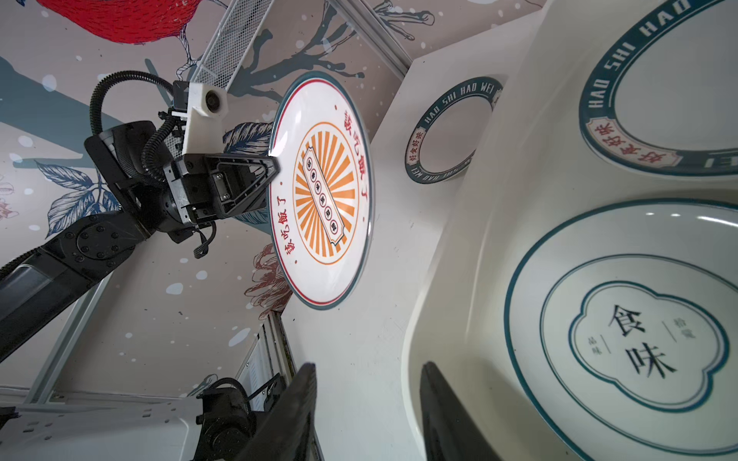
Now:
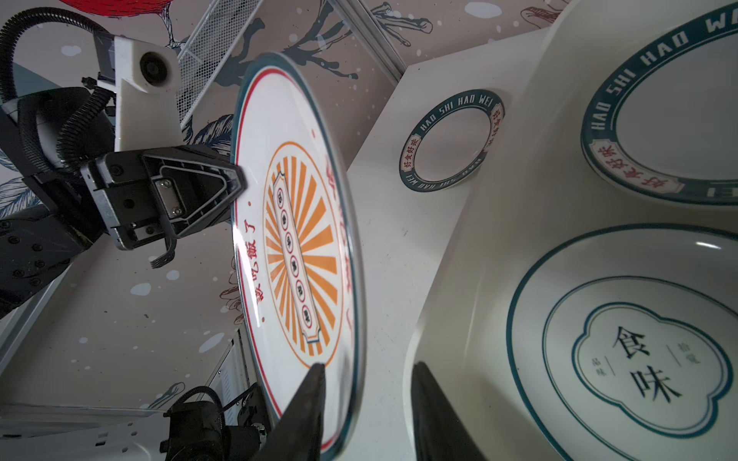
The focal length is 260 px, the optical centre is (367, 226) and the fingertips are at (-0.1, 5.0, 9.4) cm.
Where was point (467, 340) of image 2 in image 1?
[468, 325]
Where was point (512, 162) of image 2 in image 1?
[507, 147]
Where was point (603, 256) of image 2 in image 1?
[601, 234]
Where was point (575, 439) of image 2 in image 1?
[570, 417]
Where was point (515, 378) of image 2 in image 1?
[512, 359]
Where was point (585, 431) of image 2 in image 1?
[581, 409]
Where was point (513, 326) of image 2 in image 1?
[511, 309]
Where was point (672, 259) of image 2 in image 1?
[671, 234]
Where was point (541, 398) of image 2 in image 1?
[537, 378]
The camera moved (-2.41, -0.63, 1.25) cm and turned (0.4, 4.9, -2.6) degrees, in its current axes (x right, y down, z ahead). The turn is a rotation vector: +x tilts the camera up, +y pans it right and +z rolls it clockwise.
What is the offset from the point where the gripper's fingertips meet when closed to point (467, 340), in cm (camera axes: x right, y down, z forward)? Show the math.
Match in image 1: (468, 325)
Lens distortion: small
Corrected for the turn = (468, 325) rotated by (-0.4, -4.9, 2.6) degrees = (439, 328)
Parallax in x = 439 - 467 = -28 px
Pixels from centre = 439 - 367 = 72 px
Depth = (focal length × move right - pixels from centre × move ahead) / parallax = (260 × (-2.41) - 72 × 1.25) / (-28) = (-626.6 - 90) / (-28) = -716.6 / (-28) = 25.6 cm
Right of the camera ≈ 9.9 cm
Down from the camera ≈ 10.5 cm
Offset = (right, down, depth) - fingertips = (9.9, 10.5, 25.6) - (-0.1, 5.0, 9.4) = (10.0, 5.5, 16.2) cm
Would closing now pinch that exact spot? no
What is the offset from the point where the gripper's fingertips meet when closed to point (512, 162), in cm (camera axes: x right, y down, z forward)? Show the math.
Match in image 1: (507, 147)
Lens distortion: small
Corrected for the turn = (507, 147) rotated by (-0.4, -4.9, 2.6) degrees = (482, 158)
Parallax in x = 482 - 512 = -30 px
Pixels from centre = 482 - 367 = 115 px
Depth = (focal length × move right - pixels from centre × move ahead) / parallax = (260 × (-2.41) - 115 × 1.25) / (-30) = (-626.6 - 143.75) / (-30) = -770.35 / (-30) = 25.7 cm
Right of the camera ≈ 14.4 cm
Down from the camera ≈ -5.9 cm
Offset = (right, down, depth) - fingertips = (14.4, -5.9, 25.7) - (-0.1, 5.0, 9.4) = (14.5, -10.9, 16.3) cm
Would closing now pinch that exact spot? no
